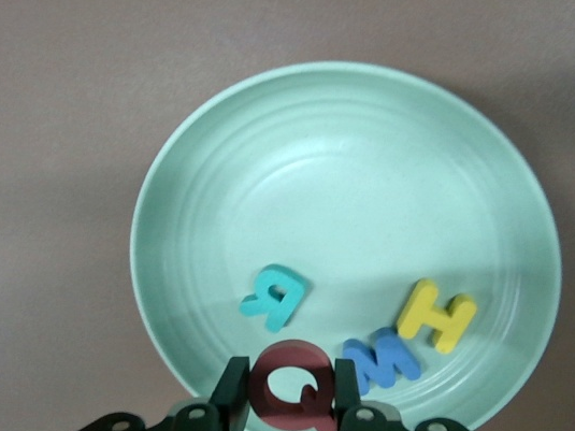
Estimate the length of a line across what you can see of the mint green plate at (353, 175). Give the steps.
Physical size: about 18.9 cm
Edge pixels: (137, 207), (560, 272)
Apparent size = sqrt((560 - 137)^2 + (272 - 207)^2) = 428 px
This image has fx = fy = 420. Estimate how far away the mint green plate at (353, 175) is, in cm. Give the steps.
Depth = focal length * physical size / apparent size = 420 * 18.9 / 428 = 18.5 cm
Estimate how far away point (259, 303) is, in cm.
21.7
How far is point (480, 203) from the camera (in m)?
0.187
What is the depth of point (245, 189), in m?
0.208
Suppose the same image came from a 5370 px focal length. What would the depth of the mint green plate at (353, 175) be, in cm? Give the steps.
Depth = focal length * physical size / apparent size = 5370 * 18.9 / 428 = 237.1 cm
